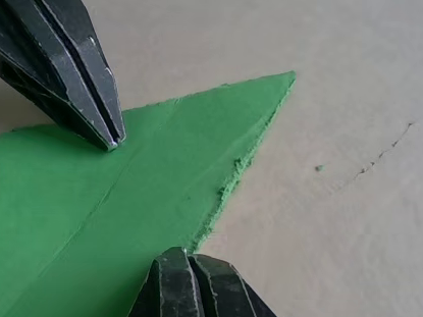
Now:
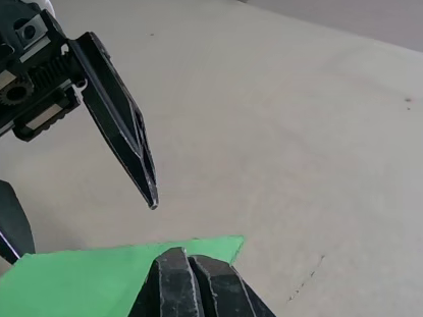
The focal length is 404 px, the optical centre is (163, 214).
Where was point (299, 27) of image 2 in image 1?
out of view
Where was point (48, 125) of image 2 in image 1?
out of view
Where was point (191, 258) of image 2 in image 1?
on the gripper
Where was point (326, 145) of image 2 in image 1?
out of view
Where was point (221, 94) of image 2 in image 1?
out of view
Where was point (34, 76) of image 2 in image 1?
out of view
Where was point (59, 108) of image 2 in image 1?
out of view
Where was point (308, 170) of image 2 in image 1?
out of view
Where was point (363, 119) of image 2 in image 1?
out of view
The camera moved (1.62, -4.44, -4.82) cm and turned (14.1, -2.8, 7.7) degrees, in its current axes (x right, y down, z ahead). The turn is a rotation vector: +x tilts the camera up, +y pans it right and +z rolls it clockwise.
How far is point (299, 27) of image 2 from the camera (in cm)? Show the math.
Same point in image 1: out of view, so can't triangulate
Depth by eye: about 31.2 cm
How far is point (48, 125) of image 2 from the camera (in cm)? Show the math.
Same point in image 1: out of view, so can't triangulate
Depth by eye: about 19.3 cm
